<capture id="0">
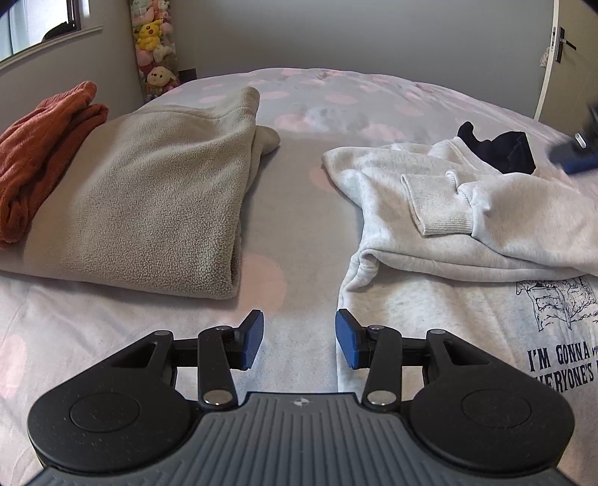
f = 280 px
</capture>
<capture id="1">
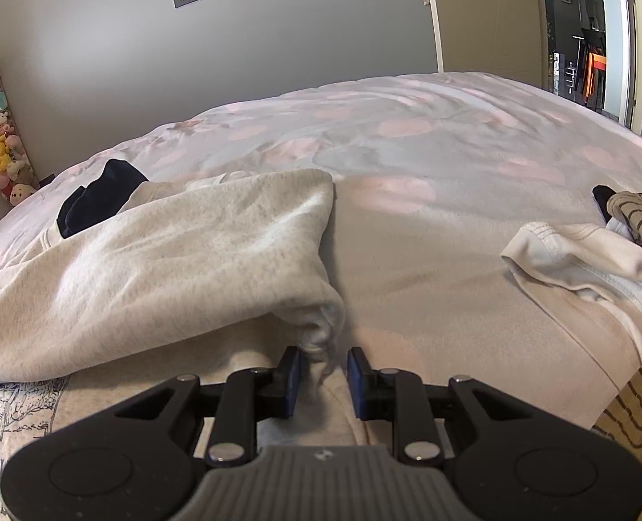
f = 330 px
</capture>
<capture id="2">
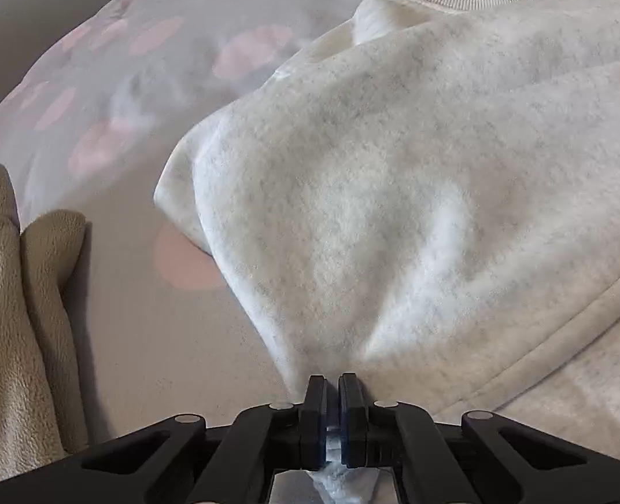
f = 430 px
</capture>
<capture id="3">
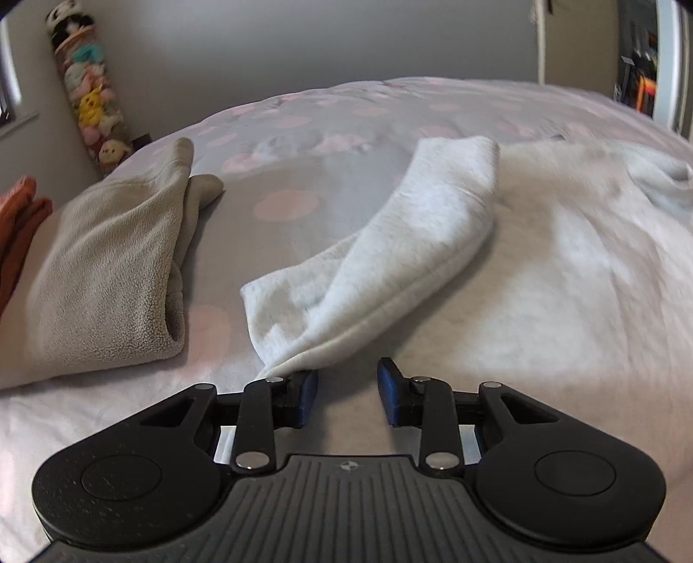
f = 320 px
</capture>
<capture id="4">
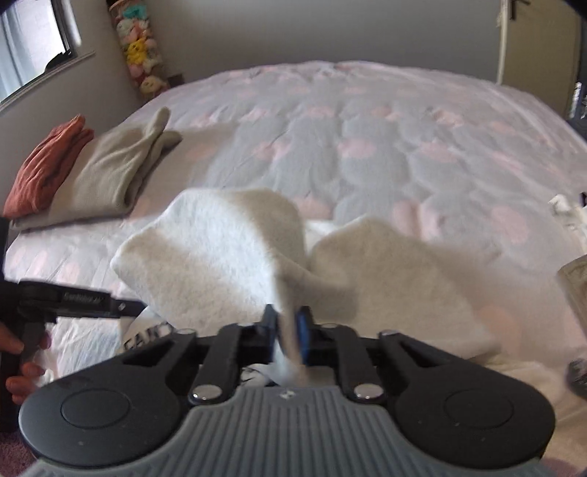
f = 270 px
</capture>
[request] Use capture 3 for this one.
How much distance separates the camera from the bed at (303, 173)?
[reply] The distance from the camera to the bed at (303, 173) is 39.0 cm.
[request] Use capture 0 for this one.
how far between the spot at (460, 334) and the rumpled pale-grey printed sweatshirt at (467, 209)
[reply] The straight-line distance between the spot at (460, 334) and the rumpled pale-grey printed sweatshirt at (467, 209) is 12.1 cm.
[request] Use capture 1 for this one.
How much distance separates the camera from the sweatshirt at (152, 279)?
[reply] In camera coordinates, the sweatshirt at (152, 279) has a depth of 17.8 cm.
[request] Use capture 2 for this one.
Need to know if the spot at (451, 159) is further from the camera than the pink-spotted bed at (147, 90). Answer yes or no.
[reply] No
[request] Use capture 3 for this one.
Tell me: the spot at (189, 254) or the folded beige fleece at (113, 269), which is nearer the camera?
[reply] Weighing the spot at (189, 254) against the folded beige fleece at (113, 269) for camera distance, the nearer is the folded beige fleece at (113, 269).
